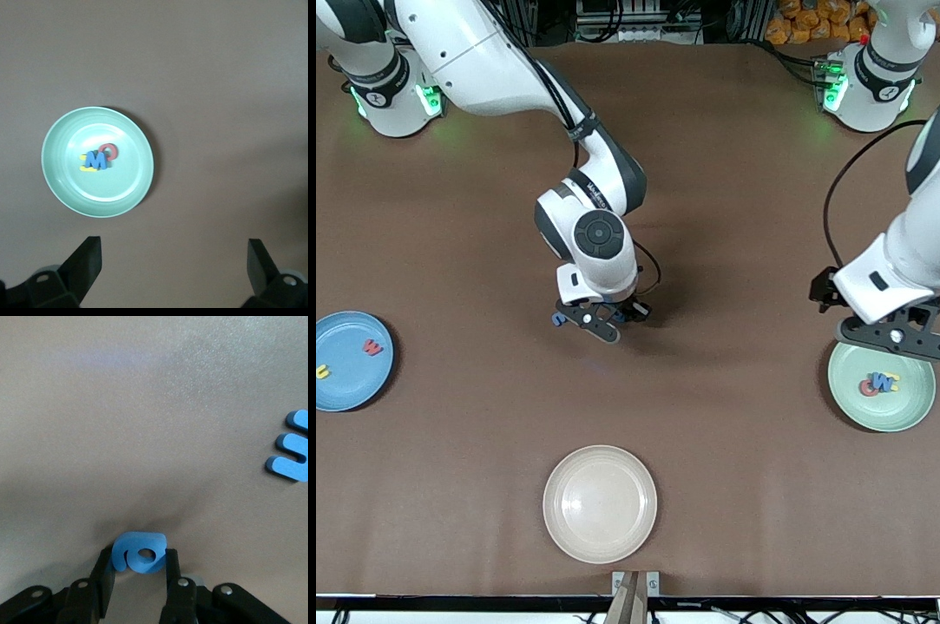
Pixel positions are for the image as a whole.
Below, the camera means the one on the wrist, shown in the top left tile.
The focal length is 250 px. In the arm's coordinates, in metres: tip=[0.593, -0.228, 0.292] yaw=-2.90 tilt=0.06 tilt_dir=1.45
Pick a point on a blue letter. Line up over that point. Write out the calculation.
Blue letter: at (97, 160)
Spot straight below the gripper: (188, 167)
Offset right in the image: about -0.160 m
Offset up in the image: about 0.018 m
Image right, in the arm's axes = (cos(yaw), sin(yaw)) = (cos(-2.90), sin(-2.90)) = (-0.971, -0.239)
Image up, in the arm's axes = (-sin(yaw), cos(yaw)) = (0.239, -0.971)
Move = offset right * image right + offset up * image up = -0.160 * (-0.971, -0.239) + 0.018 * (0.239, -0.971) = (0.160, 0.021) m
Goal = tip + move = (0.593, -0.228) + (0.160, 0.021) = (0.753, -0.207) m
Length of the move = sqrt(0.160^2 + 0.021^2) = 0.161 m
Lined up before the move (within 0.02 m)? 0.161 >= 0.02, so no
